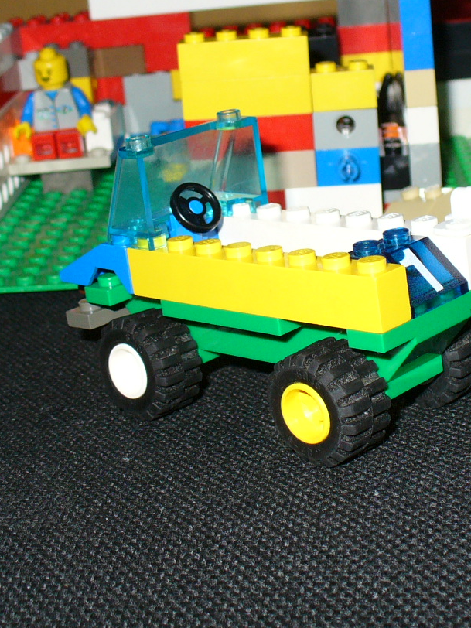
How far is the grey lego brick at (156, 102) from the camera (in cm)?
44.9
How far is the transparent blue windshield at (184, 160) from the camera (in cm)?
26.6
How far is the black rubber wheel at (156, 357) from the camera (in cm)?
26.9
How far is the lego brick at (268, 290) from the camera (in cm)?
24.0
